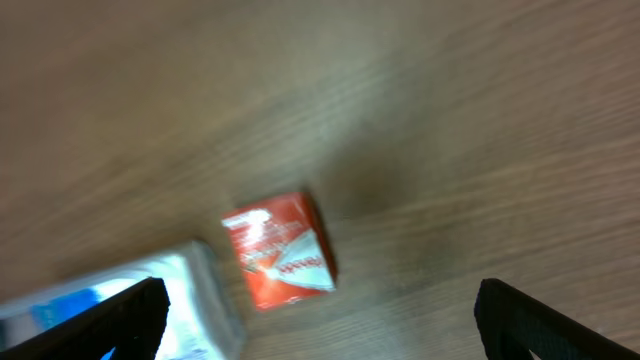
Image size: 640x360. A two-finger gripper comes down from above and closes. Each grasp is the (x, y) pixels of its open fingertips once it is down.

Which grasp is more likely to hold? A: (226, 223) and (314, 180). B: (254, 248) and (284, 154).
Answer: A

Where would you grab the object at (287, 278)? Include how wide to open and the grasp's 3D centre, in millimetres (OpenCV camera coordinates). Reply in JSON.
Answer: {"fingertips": [[227, 203], [325, 210]], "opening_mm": 89, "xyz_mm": [-36, 25, 286]}

